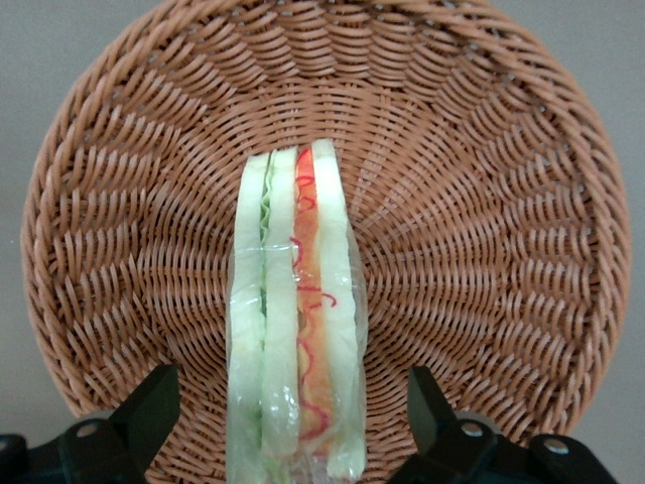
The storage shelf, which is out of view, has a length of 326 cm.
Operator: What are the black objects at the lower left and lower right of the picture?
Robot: They are the fingers of a gripper.
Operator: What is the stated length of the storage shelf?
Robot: 326 cm
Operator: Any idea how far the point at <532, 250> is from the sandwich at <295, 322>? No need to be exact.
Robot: 144 mm
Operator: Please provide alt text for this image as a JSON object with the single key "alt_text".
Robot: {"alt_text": "A sandwich in clear plastic wrapping lies in a round brown wicker basket, with two black gripper fingers visible at the bottom."}
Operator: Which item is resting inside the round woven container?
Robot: A sandwich in clear wrapping is resting inside the round woven container.
